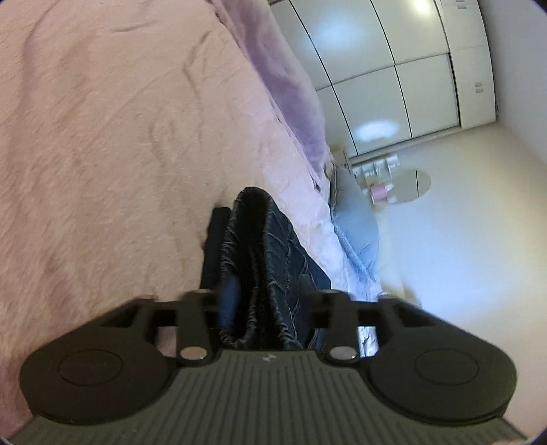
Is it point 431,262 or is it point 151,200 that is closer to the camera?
point 151,200

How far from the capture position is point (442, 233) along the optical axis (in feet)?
5.163

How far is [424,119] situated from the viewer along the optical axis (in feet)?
6.869

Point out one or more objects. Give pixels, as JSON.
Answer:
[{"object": "jeans", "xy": [259, 261]}]

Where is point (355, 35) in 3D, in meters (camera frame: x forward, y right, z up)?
(1.603, 0.701, 1.505)

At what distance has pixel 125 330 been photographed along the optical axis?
64 millimetres

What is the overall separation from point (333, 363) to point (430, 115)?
277.4 centimetres

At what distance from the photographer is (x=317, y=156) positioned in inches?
30.95

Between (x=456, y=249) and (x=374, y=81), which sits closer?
(x=456, y=249)

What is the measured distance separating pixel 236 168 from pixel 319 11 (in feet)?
6.548

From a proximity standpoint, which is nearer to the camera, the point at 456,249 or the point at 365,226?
the point at 365,226

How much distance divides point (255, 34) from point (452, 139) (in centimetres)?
254.4

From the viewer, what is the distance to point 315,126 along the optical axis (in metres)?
0.733

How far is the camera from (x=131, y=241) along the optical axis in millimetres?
133

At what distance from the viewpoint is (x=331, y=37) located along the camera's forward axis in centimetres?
164.4

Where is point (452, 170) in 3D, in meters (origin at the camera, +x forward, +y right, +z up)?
(1.866, 1.677, 0.450)

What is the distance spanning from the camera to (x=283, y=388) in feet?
0.159

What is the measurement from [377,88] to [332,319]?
2.416 meters
